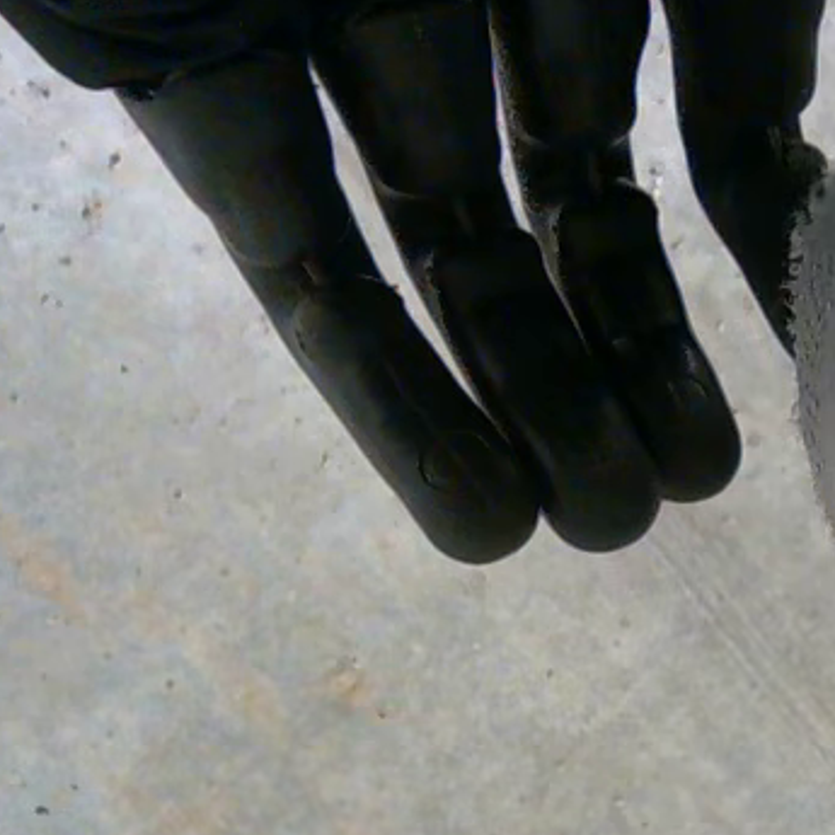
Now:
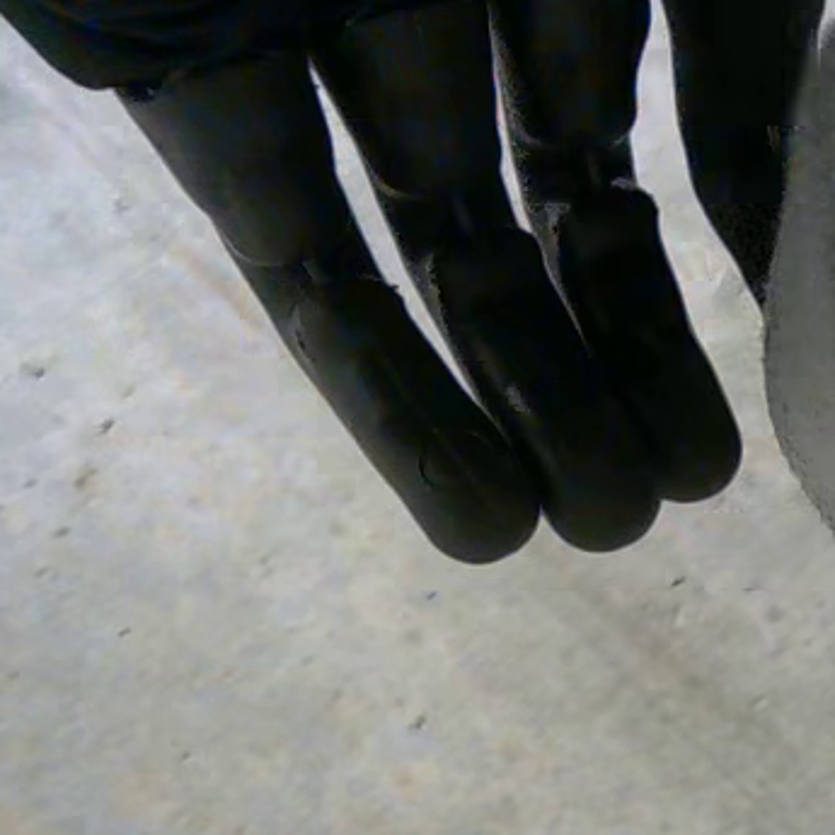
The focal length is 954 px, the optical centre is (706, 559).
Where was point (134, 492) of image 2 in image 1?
[139, 231]
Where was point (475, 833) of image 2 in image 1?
[446, 604]
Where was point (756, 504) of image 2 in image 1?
[751, 330]
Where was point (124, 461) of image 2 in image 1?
[131, 198]
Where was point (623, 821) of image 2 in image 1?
[585, 612]
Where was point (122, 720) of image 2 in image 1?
[118, 452]
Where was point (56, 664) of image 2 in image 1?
[57, 391]
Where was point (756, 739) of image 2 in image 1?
[720, 554]
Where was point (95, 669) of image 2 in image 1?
[94, 400]
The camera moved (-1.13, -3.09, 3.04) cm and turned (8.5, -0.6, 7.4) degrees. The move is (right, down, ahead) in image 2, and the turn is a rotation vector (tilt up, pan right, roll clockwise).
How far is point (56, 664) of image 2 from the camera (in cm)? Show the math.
Match in image 1: (57, 391)
Lens distortion: too large to triangulate
Estimated depth ≈ 61.3 cm
